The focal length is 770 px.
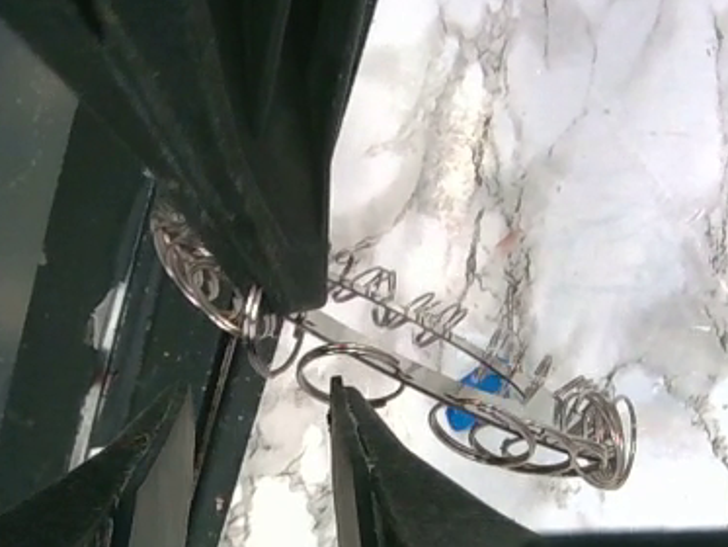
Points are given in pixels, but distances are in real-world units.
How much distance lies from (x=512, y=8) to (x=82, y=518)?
311 mm

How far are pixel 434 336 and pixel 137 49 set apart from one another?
25.4 centimetres

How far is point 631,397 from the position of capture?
318mm

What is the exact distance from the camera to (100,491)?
9.1cm

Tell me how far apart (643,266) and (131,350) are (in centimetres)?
25.2

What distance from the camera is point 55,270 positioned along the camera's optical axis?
0.415 metres

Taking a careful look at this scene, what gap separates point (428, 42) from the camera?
35.4 cm

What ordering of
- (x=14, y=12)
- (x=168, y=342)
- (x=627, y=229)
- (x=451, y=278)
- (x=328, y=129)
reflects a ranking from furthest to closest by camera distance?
(x=168, y=342) > (x=451, y=278) > (x=627, y=229) > (x=328, y=129) > (x=14, y=12)

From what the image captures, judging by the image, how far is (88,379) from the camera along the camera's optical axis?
405mm

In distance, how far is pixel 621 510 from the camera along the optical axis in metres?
0.318

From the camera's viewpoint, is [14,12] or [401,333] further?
[401,333]

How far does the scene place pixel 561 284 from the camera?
1.083 ft

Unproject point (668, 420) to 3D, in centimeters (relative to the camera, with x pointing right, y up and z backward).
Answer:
(12.0, -5.9, -31.4)

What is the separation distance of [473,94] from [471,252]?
70 mm

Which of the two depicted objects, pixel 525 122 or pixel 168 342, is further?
pixel 168 342

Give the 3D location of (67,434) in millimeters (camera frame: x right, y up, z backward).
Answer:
(-164, -89, -408)

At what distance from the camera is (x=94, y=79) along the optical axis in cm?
11.2

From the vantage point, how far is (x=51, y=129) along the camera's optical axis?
42.1 cm

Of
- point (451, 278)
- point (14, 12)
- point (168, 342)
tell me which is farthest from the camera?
point (168, 342)

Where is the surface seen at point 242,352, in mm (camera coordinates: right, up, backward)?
(-61, -40, -380)

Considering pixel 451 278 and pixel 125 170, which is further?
pixel 125 170

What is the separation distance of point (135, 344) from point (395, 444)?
31.3 cm

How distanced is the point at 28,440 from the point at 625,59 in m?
0.360
